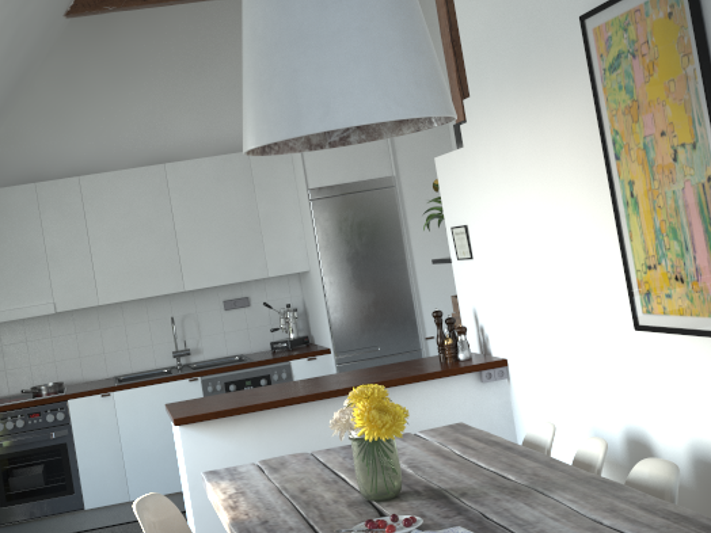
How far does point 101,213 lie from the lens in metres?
8.22

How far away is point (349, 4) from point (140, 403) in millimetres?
4929

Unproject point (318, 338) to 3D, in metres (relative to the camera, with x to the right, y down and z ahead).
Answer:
(-0.27, 0.51, 8.67)

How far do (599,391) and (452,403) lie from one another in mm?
1173

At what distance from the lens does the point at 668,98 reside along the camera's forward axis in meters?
3.98

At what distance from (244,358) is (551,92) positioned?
13.6 ft

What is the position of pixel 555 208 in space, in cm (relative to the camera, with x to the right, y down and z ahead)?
(84, -25, 514)

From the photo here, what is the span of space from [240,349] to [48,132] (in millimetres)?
2126

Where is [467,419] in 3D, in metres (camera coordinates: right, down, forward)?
(0.55, 0.76, 6.08)

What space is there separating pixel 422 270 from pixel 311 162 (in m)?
1.08

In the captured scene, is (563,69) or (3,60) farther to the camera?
(3,60)

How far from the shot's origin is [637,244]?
439cm

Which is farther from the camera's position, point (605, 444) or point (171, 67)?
point (171, 67)

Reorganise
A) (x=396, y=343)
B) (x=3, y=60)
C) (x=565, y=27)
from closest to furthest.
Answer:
(x=565, y=27), (x=3, y=60), (x=396, y=343)

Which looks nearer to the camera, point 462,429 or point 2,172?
point 462,429

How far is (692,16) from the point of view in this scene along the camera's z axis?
3730mm

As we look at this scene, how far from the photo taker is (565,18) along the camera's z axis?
15.5 feet

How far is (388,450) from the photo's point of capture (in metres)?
3.87

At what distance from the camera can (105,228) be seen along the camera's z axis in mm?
8222

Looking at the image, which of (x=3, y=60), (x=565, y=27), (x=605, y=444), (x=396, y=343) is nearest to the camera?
(x=605, y=444)

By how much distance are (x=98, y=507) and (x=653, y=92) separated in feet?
17.1

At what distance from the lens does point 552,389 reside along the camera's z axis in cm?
554

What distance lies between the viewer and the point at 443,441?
480cm
